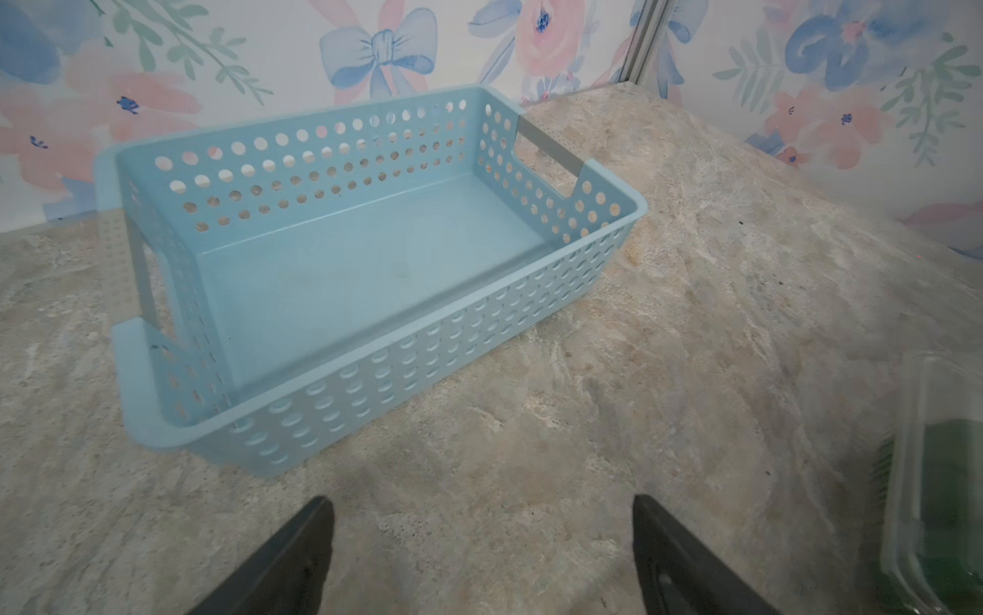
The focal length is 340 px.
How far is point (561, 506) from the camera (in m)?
0.203
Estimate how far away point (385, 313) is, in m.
0.262
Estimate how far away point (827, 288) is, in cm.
35.5
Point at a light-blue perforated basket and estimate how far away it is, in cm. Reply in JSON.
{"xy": [426, 372], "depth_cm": 21.0}
